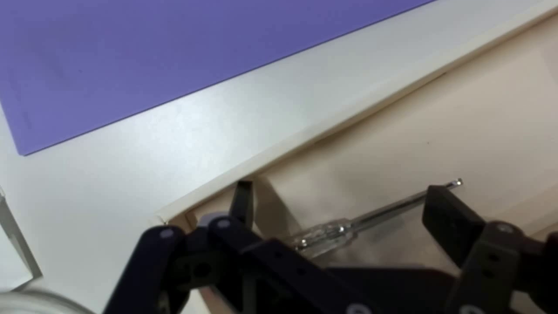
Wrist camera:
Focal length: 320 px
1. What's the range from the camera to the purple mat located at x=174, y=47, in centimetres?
18 centimetres
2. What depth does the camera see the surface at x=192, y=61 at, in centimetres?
18 centimetres
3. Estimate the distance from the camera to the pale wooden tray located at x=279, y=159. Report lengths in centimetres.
18 centimetres
